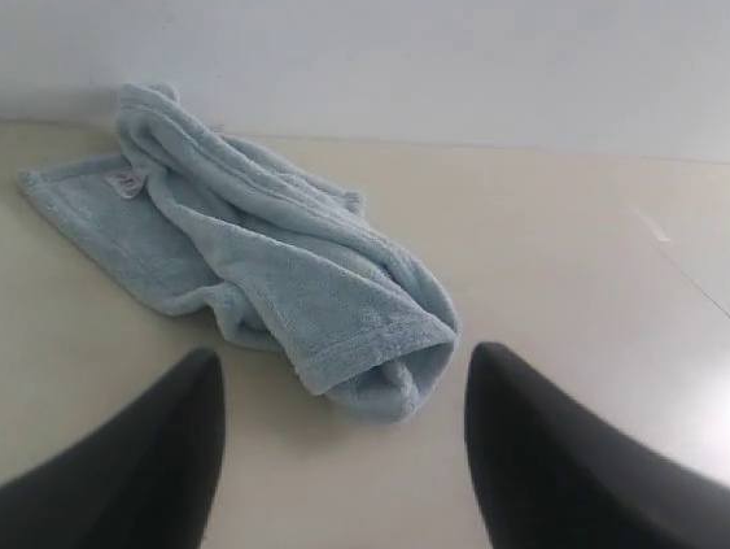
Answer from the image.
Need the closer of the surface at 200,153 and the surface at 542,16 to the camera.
The surface at 200,153.
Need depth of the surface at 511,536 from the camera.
4.0 inches.
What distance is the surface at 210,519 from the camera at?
14.5 inches.
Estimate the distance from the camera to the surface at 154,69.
22.7 inches.
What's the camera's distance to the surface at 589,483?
2.9 inches.
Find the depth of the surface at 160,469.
3.2 inches.
